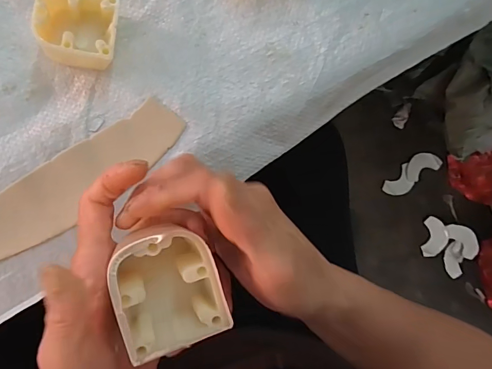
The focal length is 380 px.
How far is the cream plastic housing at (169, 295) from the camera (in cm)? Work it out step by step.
Opposite edges: (143, 229), (182, 350)
Real size ≈ 6.4 cm
Apparent size = √((182 - 143)² + (350 - 229)²) = 127 px
Distance from the camera = focal length · real size / apparent size = 380 · 6.4 / 127 = 19.1 cm
